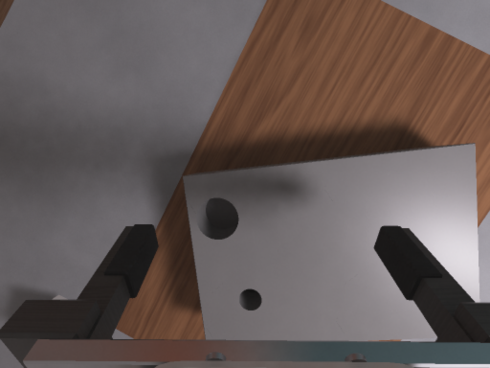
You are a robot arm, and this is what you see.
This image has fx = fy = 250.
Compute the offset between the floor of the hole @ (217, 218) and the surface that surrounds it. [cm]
Approximately 2.6 cm
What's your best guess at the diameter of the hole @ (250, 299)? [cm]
Approximately 1.6 cm
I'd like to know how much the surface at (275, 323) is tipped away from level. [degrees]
Approximately 0°
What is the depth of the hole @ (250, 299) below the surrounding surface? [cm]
Approximately 2.3 cm
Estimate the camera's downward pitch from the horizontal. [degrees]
Approximately 82°
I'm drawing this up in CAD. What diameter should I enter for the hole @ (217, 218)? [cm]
Approximately 2.8 cm
